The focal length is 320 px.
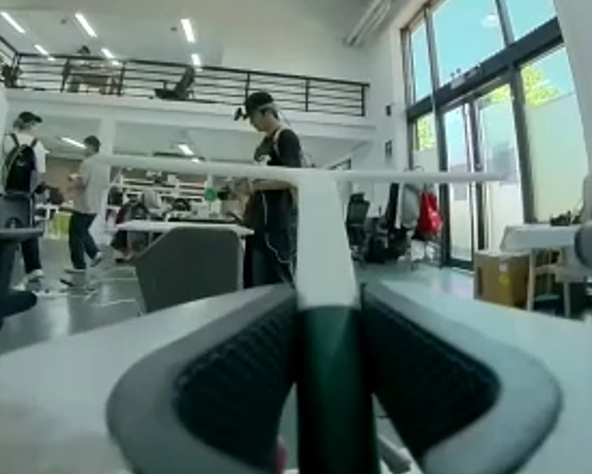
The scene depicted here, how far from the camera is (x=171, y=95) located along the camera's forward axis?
5.233m

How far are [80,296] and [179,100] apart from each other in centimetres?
393.2

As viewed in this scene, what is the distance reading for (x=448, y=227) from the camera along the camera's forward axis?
4.332 meters

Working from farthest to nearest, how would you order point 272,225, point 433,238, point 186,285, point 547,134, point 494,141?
point 433,238 > point 494,141 > point 547,134 > point 272,225 > point 186,285

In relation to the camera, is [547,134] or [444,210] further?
[444,210]

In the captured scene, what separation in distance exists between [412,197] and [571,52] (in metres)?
2.784

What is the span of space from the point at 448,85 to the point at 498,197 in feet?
5.555

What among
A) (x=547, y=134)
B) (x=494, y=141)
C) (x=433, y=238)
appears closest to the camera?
(x=547, y=134)

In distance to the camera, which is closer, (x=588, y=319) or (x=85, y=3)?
(x=588, y=319)

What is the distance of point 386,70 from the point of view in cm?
500.1

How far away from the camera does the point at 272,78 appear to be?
5384mm

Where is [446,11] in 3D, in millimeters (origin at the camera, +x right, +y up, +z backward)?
(2256, 3146, -3625)

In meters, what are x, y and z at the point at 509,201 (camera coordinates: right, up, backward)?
(2.364, 0.260, -3.246)

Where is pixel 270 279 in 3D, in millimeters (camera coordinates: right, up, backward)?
(-142, -234, -1874)

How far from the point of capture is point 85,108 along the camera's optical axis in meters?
4.745

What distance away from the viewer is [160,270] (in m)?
1.205

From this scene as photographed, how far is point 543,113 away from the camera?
257.5 centimetres

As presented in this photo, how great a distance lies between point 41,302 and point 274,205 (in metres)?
2.052

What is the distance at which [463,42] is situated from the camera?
134.94 inches

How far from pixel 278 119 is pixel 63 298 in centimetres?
232.2

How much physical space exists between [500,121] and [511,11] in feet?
4.283

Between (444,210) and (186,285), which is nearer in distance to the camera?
(186,285)

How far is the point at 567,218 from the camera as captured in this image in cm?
176.7
